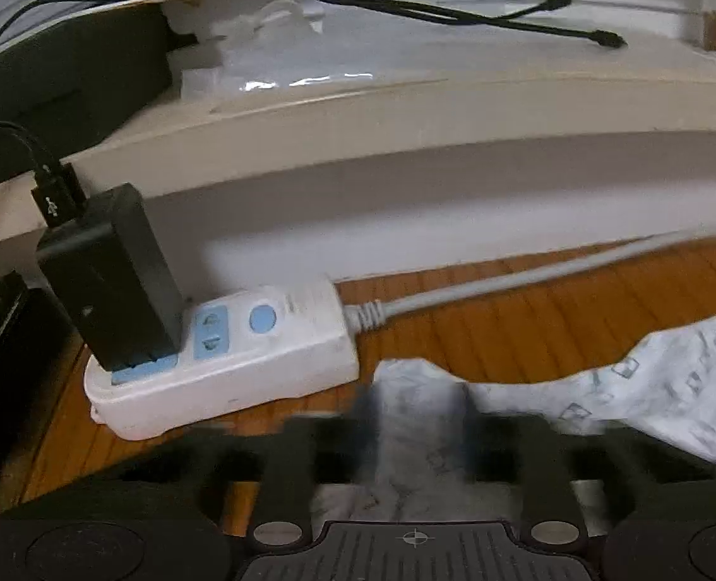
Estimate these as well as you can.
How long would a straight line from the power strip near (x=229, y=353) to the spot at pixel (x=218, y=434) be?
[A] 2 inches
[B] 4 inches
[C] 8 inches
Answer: [B]
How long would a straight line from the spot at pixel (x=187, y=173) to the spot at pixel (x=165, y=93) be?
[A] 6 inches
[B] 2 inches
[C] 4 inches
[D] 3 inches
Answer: [C]
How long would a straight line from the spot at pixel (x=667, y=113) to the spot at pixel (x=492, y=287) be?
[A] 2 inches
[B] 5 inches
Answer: [B]
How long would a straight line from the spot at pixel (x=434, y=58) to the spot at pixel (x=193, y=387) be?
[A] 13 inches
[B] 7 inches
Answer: [B]
